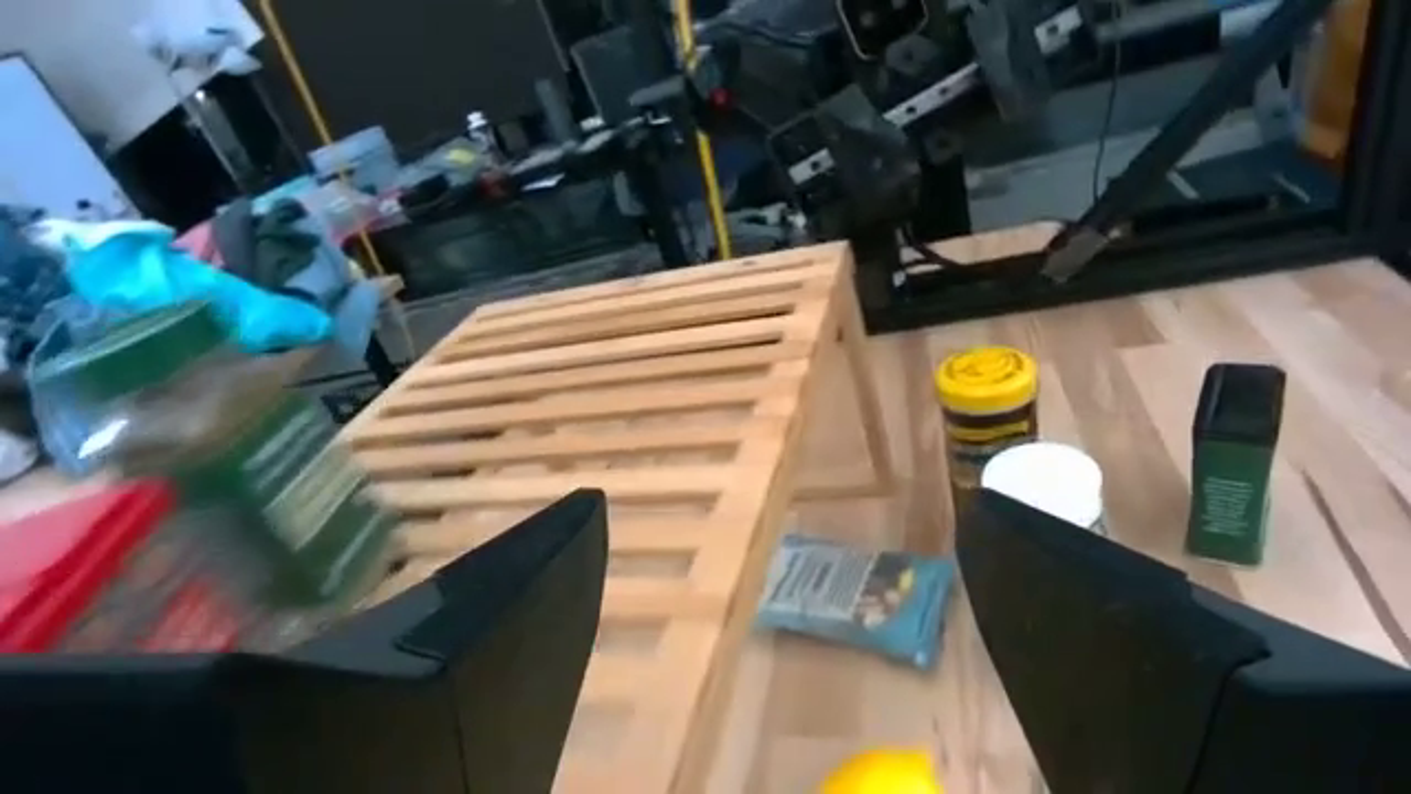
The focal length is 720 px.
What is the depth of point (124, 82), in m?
3.390
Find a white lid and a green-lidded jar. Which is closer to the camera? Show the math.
White lid: pixel (1041, 473), depth ≈ 29.4 cm
Green-lidded jar: pixel (188, 411), depth ≈ 20.4 cm
Comparison: 20.4 < 29.4
Closer to the camera: green-lidded jar
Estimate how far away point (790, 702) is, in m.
0.368
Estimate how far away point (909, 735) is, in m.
0.333
